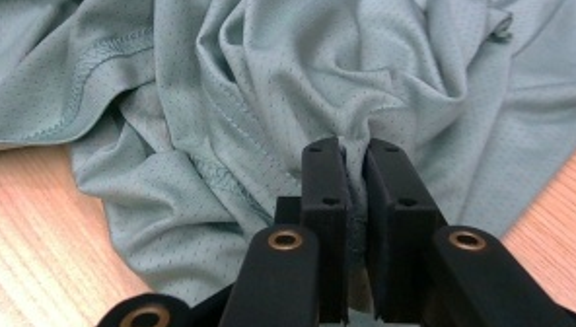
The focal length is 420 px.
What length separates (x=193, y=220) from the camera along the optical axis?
11.0 centimetres

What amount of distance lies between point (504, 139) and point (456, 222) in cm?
5.2

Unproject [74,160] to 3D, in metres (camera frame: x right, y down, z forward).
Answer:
(-0.068, -0.001, 0.138)

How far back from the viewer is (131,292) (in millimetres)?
118

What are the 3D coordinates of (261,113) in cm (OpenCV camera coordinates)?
(-0.7, -1.4, 12.0)

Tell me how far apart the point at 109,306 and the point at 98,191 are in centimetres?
3.5

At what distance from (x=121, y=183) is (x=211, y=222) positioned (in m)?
0.03

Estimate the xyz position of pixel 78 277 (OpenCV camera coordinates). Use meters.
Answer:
(-0.064, 0.035, 0.134)

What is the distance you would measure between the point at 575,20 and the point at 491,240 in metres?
0.18

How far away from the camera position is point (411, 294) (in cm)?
7.8

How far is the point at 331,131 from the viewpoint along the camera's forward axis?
0.395 ft

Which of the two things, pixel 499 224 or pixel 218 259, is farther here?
pixel 499 224

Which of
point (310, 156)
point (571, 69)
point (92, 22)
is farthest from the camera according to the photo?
point (571, 69)

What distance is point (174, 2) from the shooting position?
0.14 meters

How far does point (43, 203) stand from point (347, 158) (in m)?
0.11

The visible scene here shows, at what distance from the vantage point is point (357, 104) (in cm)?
11.8

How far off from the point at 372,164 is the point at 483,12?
0.11m

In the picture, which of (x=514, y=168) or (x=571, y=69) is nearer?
(x=514, y=168)

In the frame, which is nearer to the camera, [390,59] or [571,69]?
[390,59]

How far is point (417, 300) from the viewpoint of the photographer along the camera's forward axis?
3.09 inches

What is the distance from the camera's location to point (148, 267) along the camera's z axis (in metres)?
0.11

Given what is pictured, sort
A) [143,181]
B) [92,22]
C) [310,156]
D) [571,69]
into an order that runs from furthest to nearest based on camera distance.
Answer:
[571,69] → [92,22] → [143,181] → [310,156]

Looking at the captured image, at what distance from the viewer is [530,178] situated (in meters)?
0.15
